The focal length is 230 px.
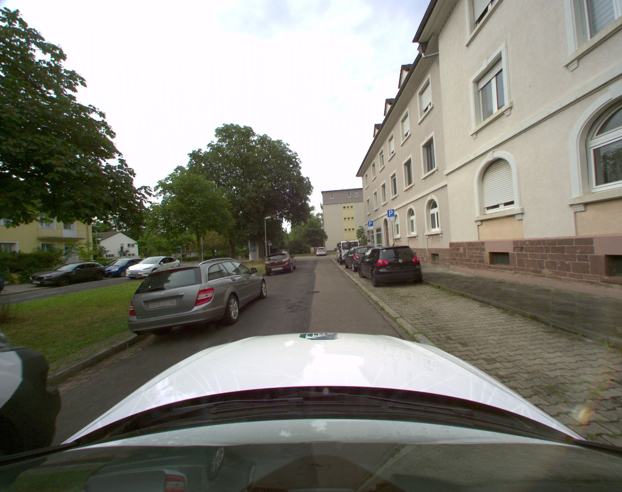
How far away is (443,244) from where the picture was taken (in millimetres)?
11040

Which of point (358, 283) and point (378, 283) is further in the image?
point (358, 283)

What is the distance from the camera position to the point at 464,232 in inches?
353

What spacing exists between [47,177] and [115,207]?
1296mm

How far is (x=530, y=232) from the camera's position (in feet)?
20.2

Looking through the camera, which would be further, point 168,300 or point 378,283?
point 378,283

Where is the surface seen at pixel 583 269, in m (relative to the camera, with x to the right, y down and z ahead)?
(5.72, 0.52, 4.96)

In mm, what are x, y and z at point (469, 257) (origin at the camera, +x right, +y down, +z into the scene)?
(5783, 489, 8715)

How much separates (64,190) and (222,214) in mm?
10937

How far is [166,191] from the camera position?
14.6 metres

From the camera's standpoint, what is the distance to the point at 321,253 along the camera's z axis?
42341 millimetres

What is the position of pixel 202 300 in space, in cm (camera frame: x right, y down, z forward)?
(-208, 101, 428)

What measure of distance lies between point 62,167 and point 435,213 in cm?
1329

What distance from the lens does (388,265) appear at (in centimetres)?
815

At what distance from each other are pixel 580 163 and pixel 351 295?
240 inches

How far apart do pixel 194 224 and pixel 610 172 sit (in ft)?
52.3

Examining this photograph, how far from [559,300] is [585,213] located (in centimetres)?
199

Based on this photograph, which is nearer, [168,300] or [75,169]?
[168,300]

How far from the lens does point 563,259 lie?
17.5 feet

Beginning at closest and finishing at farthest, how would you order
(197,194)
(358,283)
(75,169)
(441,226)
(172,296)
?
(172,296)
(75,169)
(358,283)
(441,226)
(197,194)

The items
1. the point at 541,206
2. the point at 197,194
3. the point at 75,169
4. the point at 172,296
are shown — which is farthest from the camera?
the point at 197,194

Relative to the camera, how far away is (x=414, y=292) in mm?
7025

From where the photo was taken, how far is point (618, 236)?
4354 millimetres
